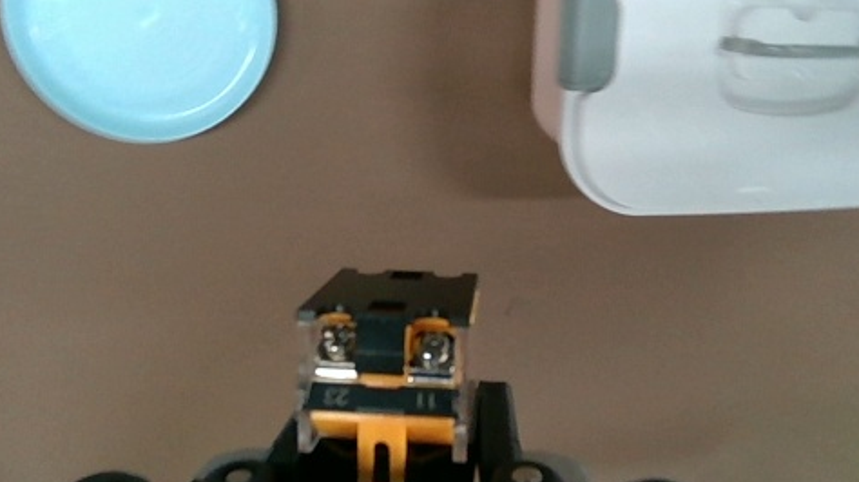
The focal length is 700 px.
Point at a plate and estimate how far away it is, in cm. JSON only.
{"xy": [140, 13], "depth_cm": 51.8}
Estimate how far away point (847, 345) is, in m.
0.76
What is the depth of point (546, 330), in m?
0.67
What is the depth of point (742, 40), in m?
0.46
